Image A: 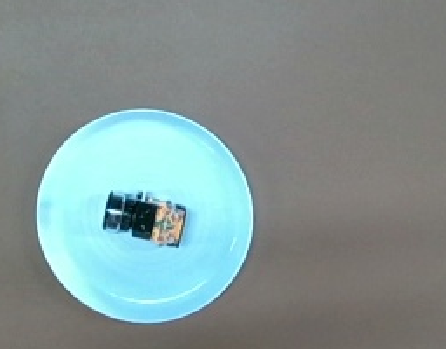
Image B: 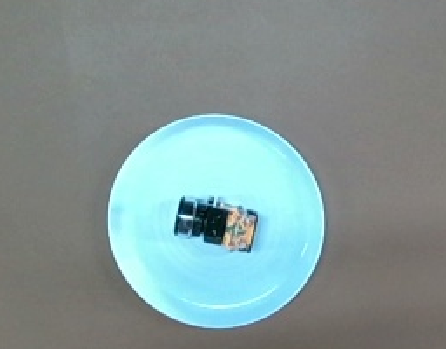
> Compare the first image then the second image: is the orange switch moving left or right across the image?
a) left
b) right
b
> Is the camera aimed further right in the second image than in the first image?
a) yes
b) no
b
